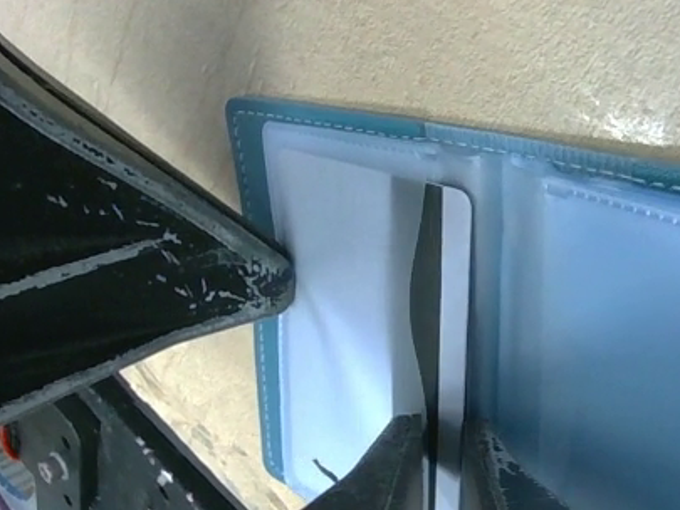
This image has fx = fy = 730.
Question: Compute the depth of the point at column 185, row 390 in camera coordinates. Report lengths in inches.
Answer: Close to 9.7 in.

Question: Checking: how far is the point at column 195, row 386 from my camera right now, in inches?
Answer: Depth: 9.4 in.

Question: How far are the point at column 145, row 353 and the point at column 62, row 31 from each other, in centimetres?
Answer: It comes to 11.4 cm.

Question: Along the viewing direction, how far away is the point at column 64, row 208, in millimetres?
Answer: About 134 mm from the camera.

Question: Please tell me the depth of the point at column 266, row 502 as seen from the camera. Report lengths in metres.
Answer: About 0.233 m from the camera.

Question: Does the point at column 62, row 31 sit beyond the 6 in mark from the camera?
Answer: yes

